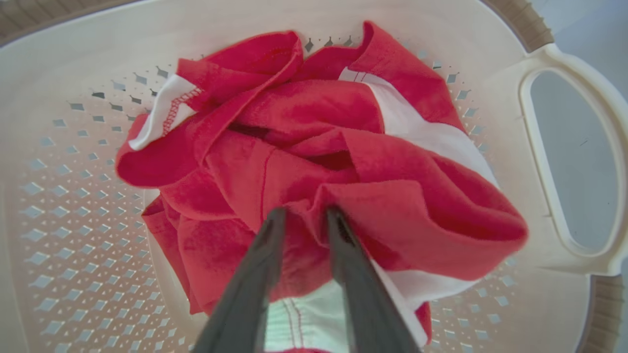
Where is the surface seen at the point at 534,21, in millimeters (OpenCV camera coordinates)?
(90, -61, 91)

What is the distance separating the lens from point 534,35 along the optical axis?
0.310ft

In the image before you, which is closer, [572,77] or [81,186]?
[572,77]

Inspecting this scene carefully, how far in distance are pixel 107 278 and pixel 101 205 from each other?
4.8 centimetres

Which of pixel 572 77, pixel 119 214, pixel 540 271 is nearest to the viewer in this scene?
pixel 572 77

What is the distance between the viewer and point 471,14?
0.330 feet

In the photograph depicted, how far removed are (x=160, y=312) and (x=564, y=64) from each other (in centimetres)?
28.1

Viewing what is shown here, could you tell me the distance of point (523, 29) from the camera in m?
0.096

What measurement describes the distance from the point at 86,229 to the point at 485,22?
0.799 ft

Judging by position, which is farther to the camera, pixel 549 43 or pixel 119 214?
pixel 119 214

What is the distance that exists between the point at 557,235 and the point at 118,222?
0.261m

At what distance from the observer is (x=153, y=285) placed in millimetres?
183

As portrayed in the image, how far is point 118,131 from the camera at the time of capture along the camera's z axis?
0.131 m

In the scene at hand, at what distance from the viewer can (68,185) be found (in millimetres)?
130

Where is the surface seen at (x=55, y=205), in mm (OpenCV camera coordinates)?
(-142, 19, 126)

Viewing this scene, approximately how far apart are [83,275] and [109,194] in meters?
0.051

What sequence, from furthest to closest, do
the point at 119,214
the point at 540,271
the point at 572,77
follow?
the point at 119,214
the point at 540,271
the point at 572,77

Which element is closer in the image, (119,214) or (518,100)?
(518,100)

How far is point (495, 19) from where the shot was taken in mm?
98

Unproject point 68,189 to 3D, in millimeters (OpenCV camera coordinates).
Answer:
(-139, 10, 131)

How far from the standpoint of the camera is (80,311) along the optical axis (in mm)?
130

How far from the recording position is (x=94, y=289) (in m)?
0.142

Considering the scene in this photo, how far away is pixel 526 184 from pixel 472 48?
0.074m
